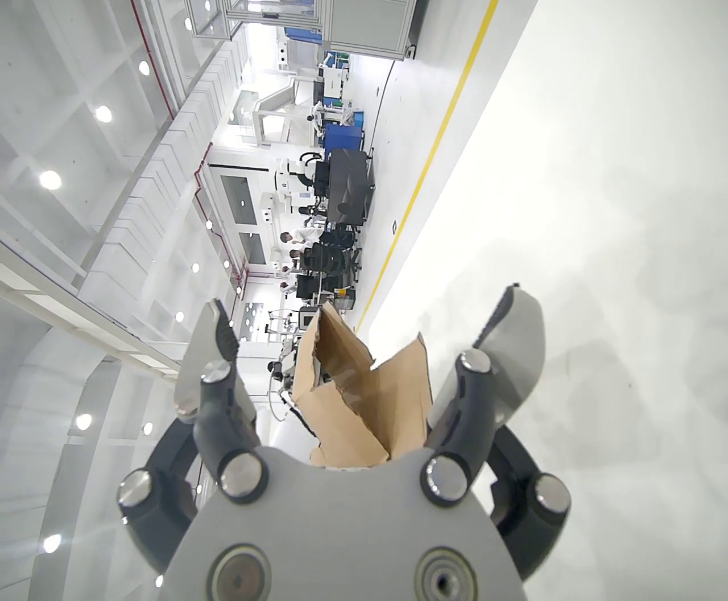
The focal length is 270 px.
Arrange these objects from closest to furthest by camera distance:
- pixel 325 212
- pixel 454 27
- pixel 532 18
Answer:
pixel 532 18 → pixel 454 27 → pixel 325 212

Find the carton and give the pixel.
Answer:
[364, 399]

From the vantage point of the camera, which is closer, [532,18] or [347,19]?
[532,18]

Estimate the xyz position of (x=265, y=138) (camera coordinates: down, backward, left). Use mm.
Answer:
(-3686, -6460, 2372)

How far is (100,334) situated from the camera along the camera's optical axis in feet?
12.09

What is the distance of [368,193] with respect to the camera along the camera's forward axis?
340.1cm

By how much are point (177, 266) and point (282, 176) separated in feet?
12.74

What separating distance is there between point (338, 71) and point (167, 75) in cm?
330.4

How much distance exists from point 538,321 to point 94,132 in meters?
6.19

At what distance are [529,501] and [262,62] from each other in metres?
9.21

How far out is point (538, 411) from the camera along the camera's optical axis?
0.23 m

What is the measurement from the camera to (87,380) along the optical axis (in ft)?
12.93

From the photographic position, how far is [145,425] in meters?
4.55

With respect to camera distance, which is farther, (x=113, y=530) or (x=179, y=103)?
(x=179, y=103)

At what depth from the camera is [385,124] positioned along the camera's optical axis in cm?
297.9

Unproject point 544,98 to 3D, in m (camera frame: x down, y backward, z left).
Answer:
(-0.177, -0.235, -0.169)

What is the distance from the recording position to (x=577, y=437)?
19.3cm

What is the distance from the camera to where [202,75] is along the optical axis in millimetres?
5683
